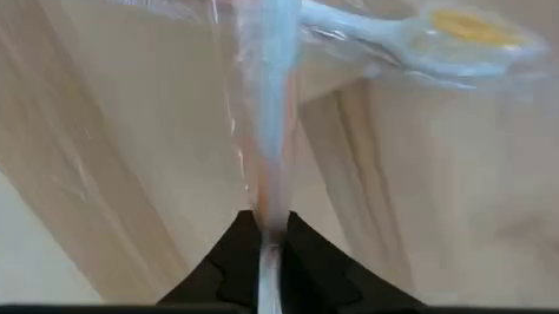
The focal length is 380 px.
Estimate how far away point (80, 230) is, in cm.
12.4
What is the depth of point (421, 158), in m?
0.122
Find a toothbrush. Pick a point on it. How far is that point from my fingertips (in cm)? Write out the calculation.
Where the fingertips would meet: at (269, 226), depth: about 10.9 cm
Toothbrush: at (447, 43), depth: about 10.6 cm
Ahead = object depth - fingertip depth = 10.6 - 10.9 = -0.3 cm
Right of the fingertips: about 5.0 cm
Down from the fingertips: about -5.1 cm
Total distance = sqrt(ahead^2 + right^2 + down^2) = sqrt((-0.3)^2 + 5.0^2 + (-5.1)^2) = 7.1 cm
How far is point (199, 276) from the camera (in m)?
0.068
